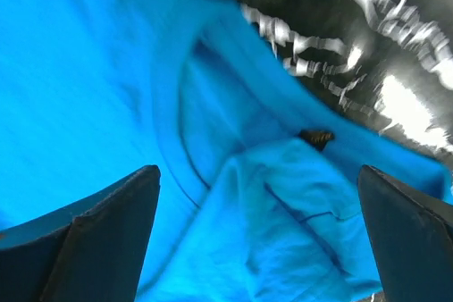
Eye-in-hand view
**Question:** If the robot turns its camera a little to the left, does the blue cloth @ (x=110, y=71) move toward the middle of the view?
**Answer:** yes

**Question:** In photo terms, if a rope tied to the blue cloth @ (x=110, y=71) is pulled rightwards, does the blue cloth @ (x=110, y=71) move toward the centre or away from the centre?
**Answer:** toward the centre

